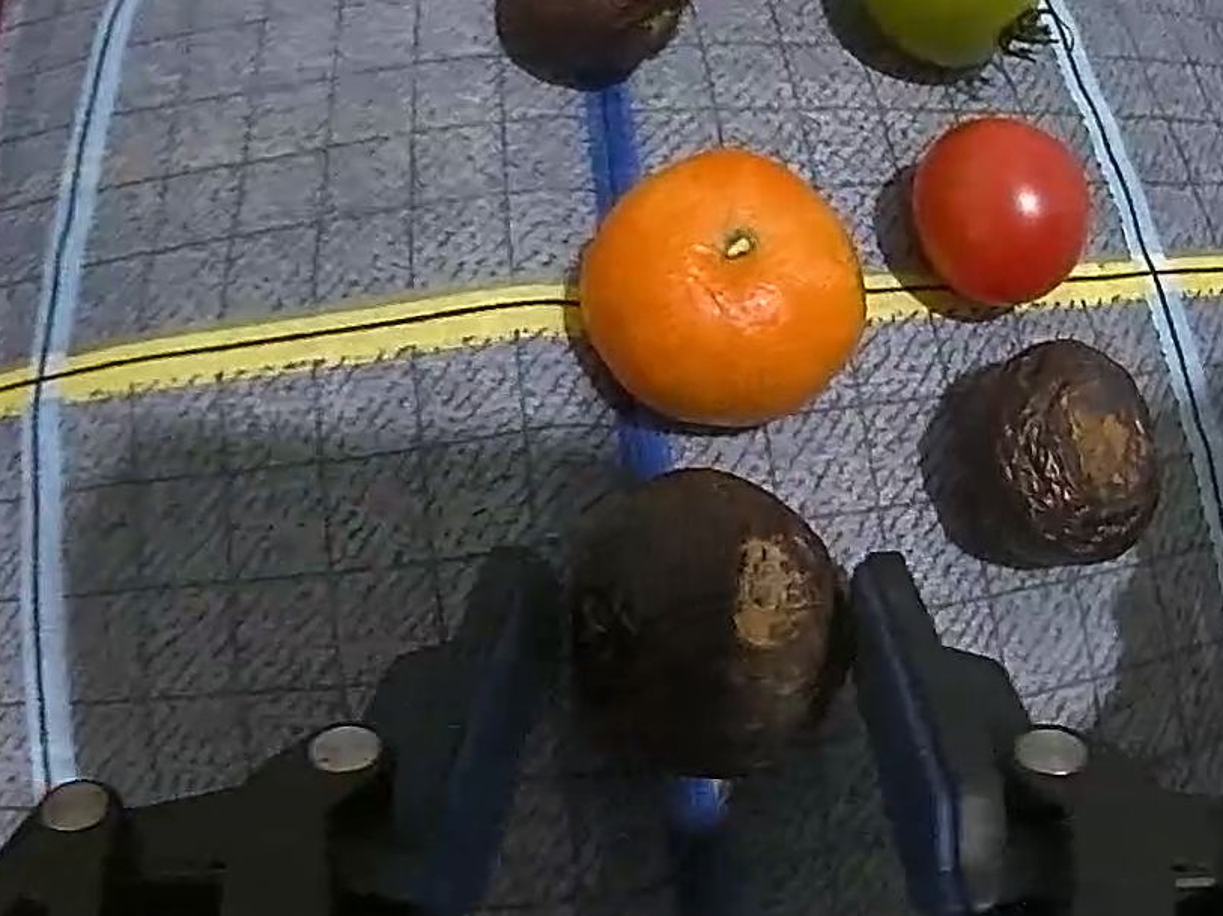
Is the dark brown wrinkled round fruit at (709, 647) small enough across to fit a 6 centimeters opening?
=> yes
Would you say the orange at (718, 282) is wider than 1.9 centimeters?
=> yes
